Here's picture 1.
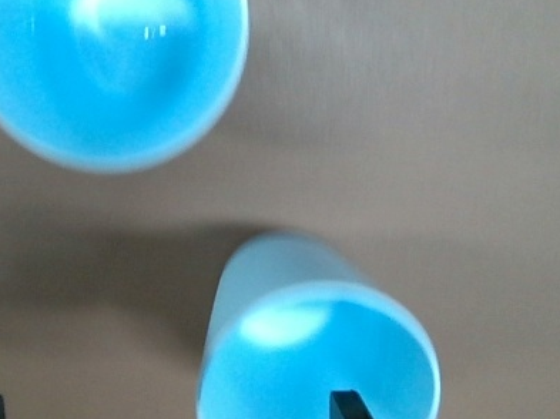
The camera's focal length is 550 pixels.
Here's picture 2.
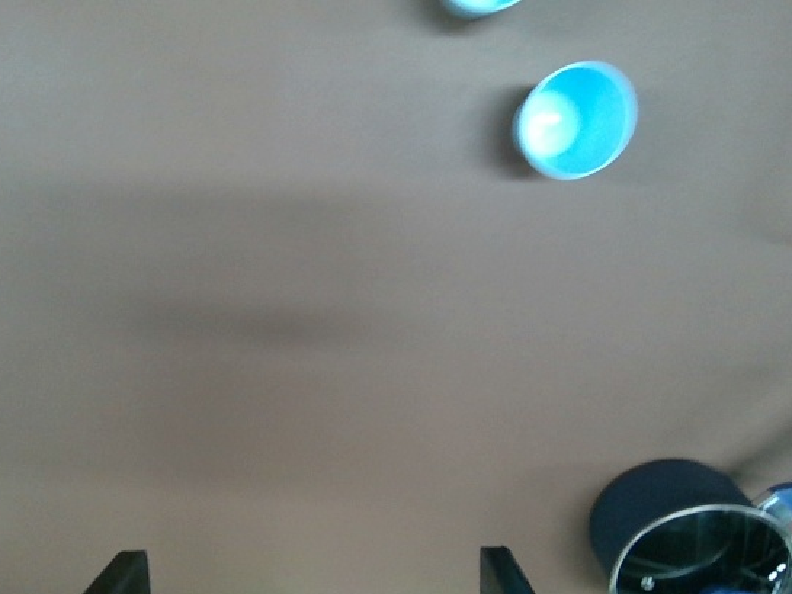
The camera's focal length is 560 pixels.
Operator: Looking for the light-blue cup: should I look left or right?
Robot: Right
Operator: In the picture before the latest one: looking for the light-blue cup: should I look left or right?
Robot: Left
